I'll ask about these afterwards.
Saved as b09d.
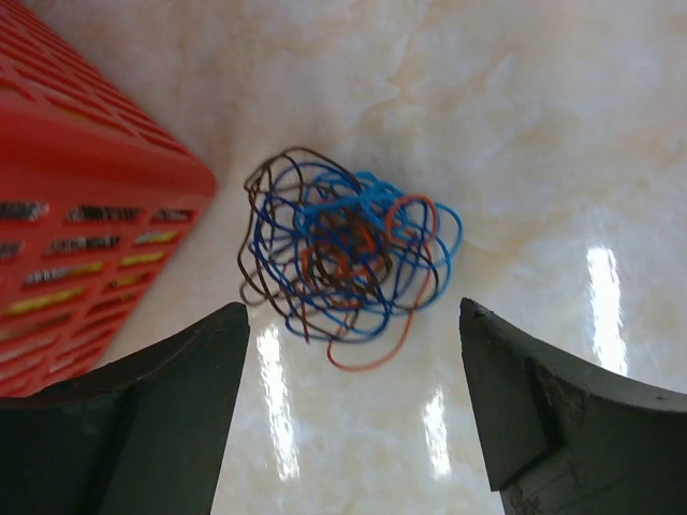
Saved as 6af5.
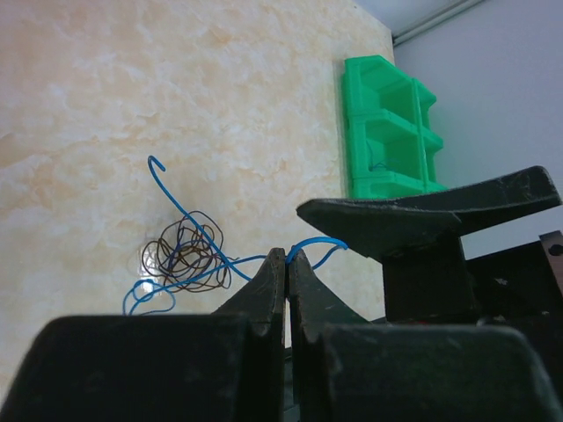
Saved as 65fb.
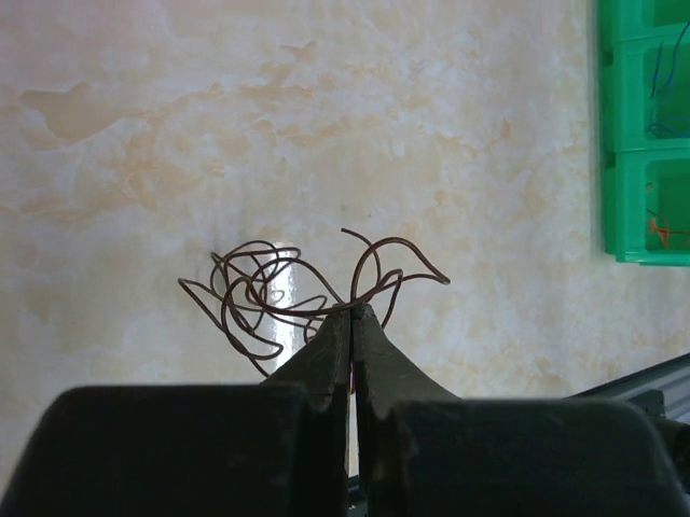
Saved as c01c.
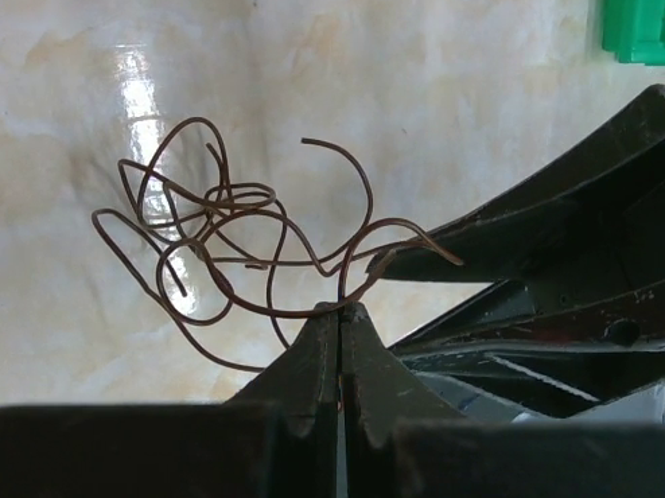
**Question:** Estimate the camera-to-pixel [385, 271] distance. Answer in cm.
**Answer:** about 21.1 centimetres

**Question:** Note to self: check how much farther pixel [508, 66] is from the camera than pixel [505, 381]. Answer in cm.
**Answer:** about 13.9 centimetres

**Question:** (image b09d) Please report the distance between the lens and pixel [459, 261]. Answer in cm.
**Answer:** about 21.5 centimetres

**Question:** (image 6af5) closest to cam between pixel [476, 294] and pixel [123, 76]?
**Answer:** pixel [476, 294]

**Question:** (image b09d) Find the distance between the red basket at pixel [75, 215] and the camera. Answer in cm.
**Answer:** about 14.2 centimetres

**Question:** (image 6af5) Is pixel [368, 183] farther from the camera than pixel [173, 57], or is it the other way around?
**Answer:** pixel [368, 183]

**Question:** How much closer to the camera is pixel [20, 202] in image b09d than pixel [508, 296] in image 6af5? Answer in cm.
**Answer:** 5.2 centimetres

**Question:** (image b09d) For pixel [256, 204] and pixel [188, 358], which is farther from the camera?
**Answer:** pixel [256, 204]

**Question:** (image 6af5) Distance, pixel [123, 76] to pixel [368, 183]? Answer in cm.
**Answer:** about 42.4 centimetres

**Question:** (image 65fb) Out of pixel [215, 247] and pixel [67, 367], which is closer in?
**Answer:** pixel [67, 367]

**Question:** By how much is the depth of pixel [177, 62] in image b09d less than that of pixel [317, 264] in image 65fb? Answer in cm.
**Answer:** 5.3 centimetres

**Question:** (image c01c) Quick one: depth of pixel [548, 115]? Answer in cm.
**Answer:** about 38.9 centimetres

